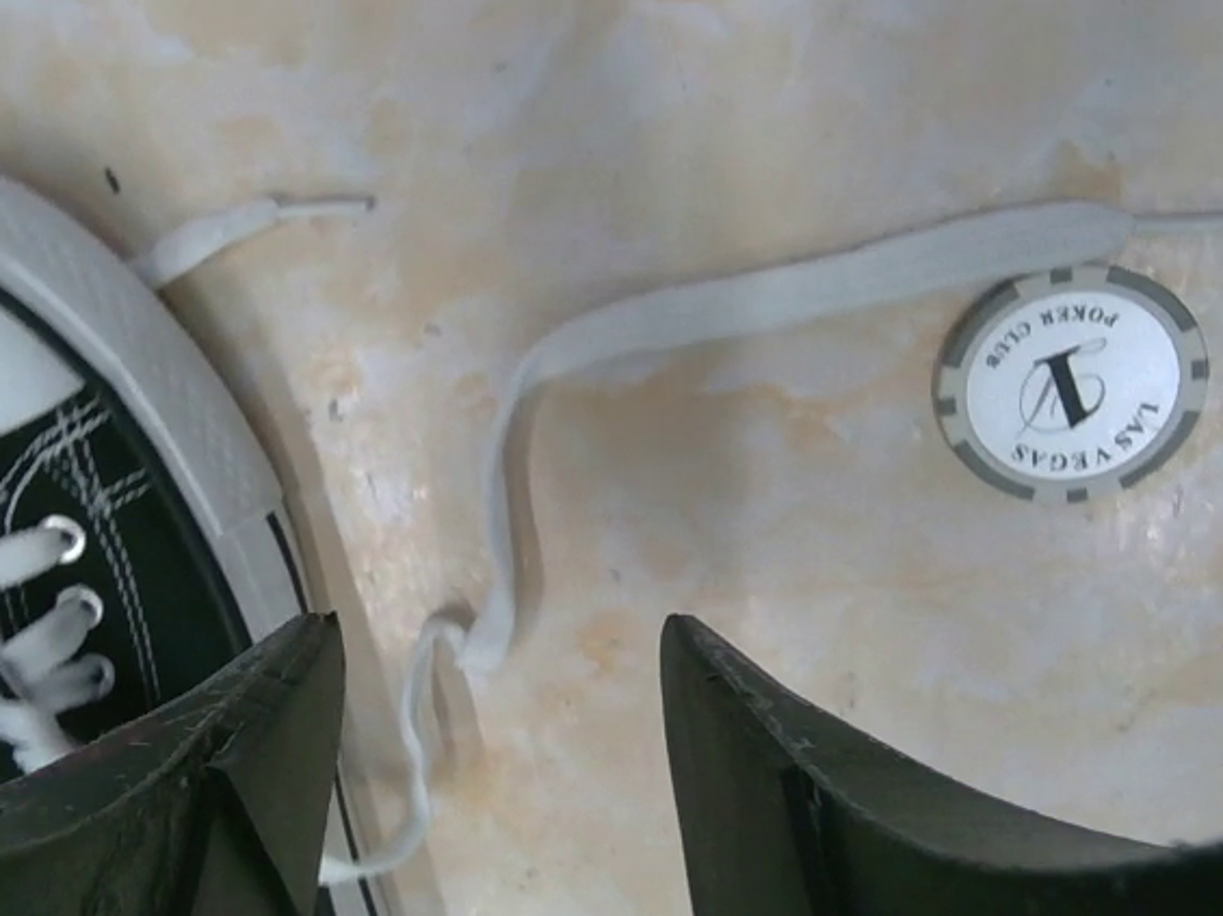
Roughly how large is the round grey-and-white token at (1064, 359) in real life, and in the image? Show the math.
True size ≈ 3.8 cm
Opposite edges: (1041, 275), (1102, 492)
Apparent size = √((1102 - 1041)² + (492 - 275)²) = 225 px
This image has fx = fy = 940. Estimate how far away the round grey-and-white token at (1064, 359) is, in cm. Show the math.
Distance = focal length · true size / apparent size = 940 · 3.8 / 225 = 15.9 cm
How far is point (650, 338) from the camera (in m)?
0.174
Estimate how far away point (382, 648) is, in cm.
21.0
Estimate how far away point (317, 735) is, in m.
0.130
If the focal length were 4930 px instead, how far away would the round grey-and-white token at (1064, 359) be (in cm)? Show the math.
Distance = focal length · true size / apparent size = 4930 · 3.8 / 225 = 83.3 cm
